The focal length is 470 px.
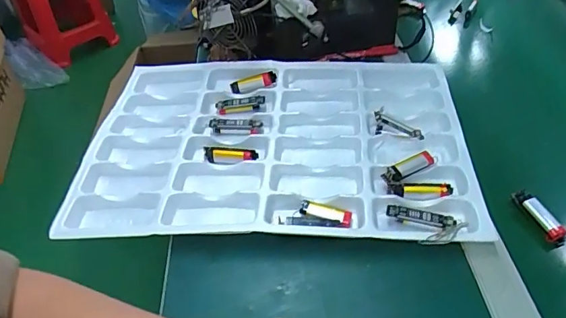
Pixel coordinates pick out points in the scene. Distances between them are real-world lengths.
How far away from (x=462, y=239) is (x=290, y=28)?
42.7cm

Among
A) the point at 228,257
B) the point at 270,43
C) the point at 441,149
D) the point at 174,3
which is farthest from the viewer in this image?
the point at 174,3

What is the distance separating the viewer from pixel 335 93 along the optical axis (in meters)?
0.670

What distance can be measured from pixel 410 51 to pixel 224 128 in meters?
0.342

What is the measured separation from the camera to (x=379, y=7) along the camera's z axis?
73.0cm

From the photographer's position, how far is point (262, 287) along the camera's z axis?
44.8 cm

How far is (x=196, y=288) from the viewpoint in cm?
45.9

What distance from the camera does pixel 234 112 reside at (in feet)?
2.118

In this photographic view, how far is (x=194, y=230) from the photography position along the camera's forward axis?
48.8cm

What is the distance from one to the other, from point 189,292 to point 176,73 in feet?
1.247

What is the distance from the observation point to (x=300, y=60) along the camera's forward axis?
69.7 cm

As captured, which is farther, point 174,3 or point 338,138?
point 174,3

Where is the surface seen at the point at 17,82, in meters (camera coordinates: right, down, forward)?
(-1.372, -0.396, 2.416)

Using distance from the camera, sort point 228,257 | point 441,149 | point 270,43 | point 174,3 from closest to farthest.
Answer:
point 228,257 < point 441,149 < point 270,43 < point 174,3

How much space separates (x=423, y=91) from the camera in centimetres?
65.6

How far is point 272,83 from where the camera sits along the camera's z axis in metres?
0.674

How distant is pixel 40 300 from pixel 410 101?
0.504 metres

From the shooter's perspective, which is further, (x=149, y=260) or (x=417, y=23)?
(x=417, y=23)

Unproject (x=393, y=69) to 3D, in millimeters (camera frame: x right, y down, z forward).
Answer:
(160, -131, 680)

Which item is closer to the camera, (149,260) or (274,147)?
(149,260)

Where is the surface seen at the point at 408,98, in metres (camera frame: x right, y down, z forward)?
(0.175, -0.085, 0.651)

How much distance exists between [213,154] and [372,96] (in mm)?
234

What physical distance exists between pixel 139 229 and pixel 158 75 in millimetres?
303
